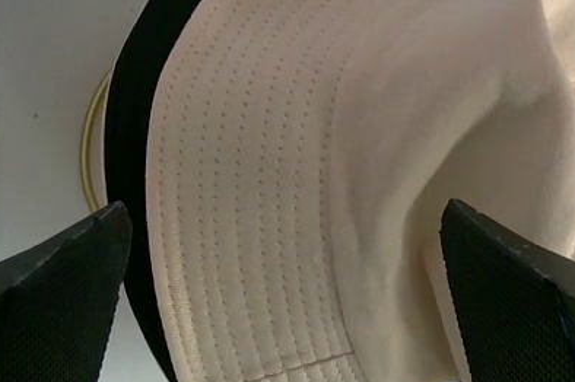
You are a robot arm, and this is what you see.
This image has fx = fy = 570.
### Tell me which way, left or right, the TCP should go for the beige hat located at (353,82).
right

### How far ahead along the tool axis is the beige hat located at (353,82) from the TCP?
2.0 inches

